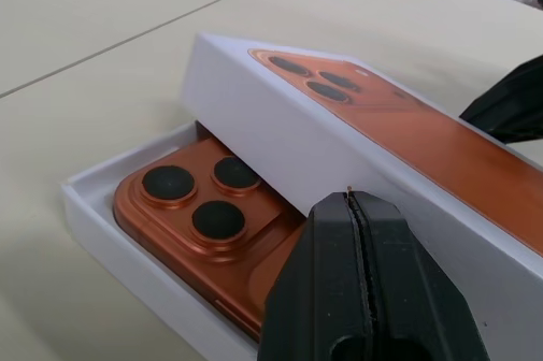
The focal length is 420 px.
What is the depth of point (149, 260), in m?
0.111
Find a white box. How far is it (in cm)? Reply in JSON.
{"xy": [126, 243], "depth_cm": 11.3}
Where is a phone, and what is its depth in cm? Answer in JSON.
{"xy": [205, 220], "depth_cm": 11.2}
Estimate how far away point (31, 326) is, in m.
0.109
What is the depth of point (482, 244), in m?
0.087
